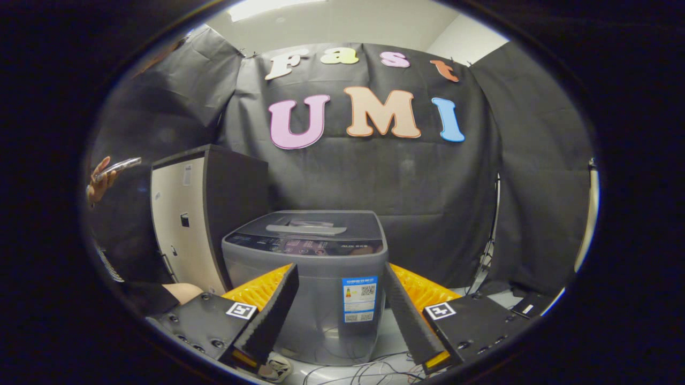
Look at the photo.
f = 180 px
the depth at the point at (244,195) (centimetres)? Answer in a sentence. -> The point at (244,195) sits 44.3 cm from the camera.
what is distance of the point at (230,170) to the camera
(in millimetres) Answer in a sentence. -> Along the camera's viewing axis, the point at (230,170) is 369 mm out.
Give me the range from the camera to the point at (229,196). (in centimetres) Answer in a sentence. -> The estimated depth of the point at (229,196) from the camera is 36.5 cm.
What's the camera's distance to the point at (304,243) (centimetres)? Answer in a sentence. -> Measured from the camera, the point at (304,243) is 33.2 cm away.
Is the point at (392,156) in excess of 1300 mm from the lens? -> No
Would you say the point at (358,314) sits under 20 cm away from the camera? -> No
